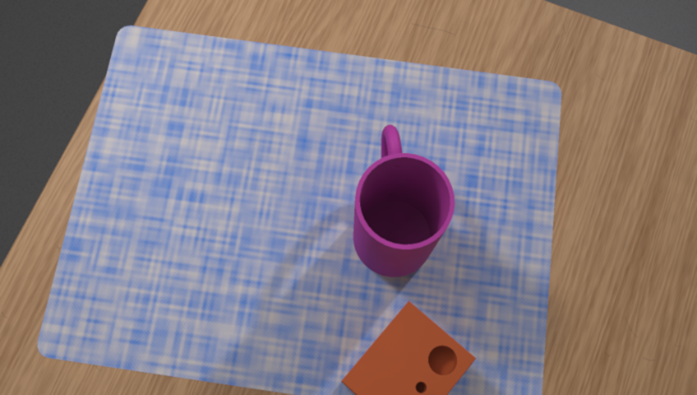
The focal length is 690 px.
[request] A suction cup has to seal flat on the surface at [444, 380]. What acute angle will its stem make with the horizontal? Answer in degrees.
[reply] 90
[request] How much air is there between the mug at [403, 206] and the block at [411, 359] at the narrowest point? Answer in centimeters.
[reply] 2.5
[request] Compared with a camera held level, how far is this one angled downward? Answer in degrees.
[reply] 74
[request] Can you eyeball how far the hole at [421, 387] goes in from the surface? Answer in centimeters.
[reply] 1.3
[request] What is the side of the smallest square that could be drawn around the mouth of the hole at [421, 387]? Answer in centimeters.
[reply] 0.8
